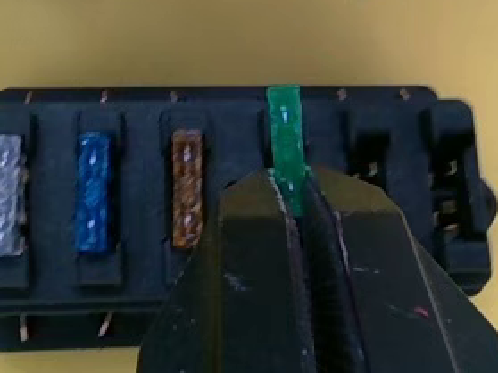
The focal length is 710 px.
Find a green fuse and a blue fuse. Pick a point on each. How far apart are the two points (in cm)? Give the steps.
Green fuse: at (290, 170), depth: about 10.1 cm
Blue fuse: at (95, 147), depth: about 12.0 cm
Difference in the image plane: about 3.1 cm
Depth difference = 12.0 - 10.1 = 1.9 cm
Straight-line distance = sqrt(difference in the image plane^2 + depth difference^2) = sqrt(3.1^2 + 1.9^2) = 3.6 cm
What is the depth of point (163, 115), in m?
0.124
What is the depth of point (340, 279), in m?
0.069
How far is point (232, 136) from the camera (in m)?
0.124
